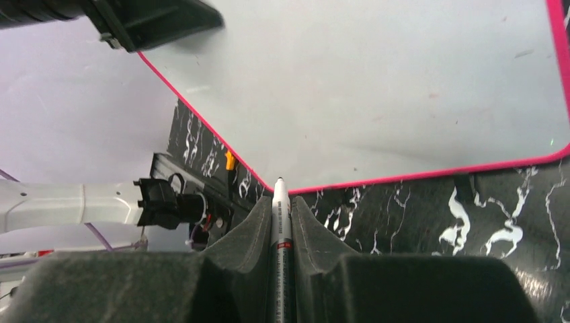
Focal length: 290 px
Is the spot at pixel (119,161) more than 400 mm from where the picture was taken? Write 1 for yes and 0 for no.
1
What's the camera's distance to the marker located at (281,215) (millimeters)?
The camera's distance to the marker located at (281,215) comes out to 122 mm.
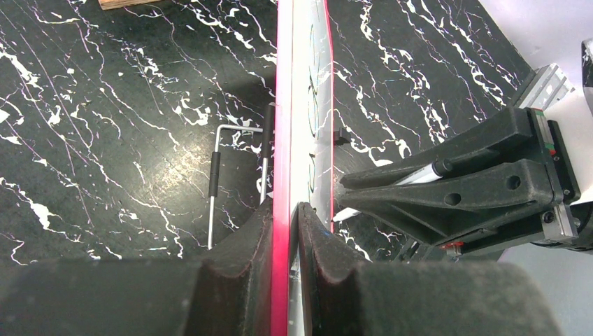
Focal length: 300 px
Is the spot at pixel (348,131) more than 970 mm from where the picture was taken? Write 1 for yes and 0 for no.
0
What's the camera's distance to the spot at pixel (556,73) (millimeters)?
The camera's distance to the spot at pixel (556,73) comes out to 587 mm.
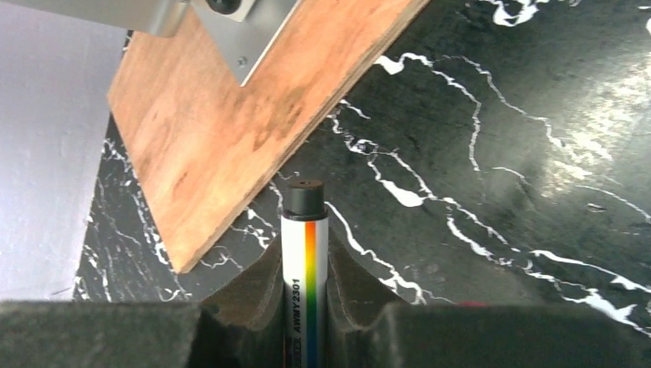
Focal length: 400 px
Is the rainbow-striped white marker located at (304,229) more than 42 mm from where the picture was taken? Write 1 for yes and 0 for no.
1
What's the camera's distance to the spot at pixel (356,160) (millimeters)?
The camera's distance to the spot at pixel (356,160) comes out to 236 mm.
